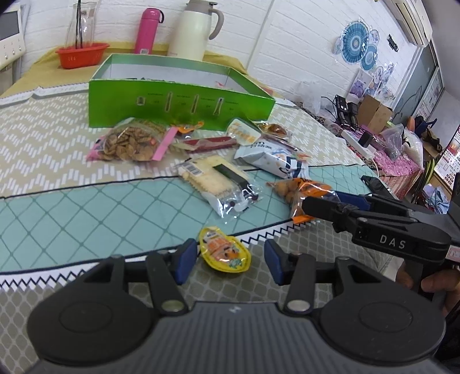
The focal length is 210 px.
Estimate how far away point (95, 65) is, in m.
0.448
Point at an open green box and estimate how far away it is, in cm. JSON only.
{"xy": [178, 107], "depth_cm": 26.7}
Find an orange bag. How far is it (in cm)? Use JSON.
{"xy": [298, 187], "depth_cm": 22.8}
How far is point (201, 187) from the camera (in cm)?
20.6
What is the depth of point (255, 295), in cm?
15.1
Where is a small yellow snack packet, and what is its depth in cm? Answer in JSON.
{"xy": [222, 250], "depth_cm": 15.9}
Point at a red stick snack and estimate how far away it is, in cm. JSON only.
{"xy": [210, 142], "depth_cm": 26.3}
